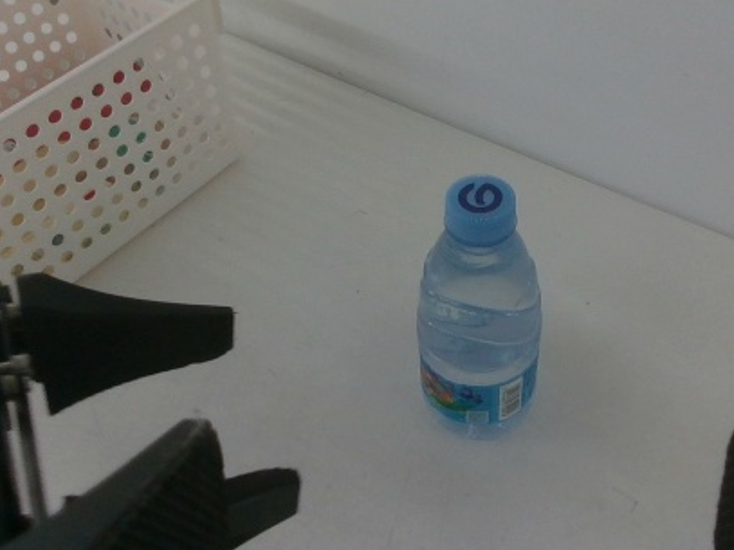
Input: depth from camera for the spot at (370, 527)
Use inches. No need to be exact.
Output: It's about 17 in away.
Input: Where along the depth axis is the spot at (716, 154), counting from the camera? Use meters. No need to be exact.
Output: 0.51 m.
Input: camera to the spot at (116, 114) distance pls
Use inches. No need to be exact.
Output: I'd estimate 20 in.
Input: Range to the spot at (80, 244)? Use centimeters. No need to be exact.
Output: Depth: 55 cm.
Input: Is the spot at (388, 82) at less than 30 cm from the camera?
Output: No
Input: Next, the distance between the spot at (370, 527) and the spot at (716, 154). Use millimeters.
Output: Just about 318 mm.
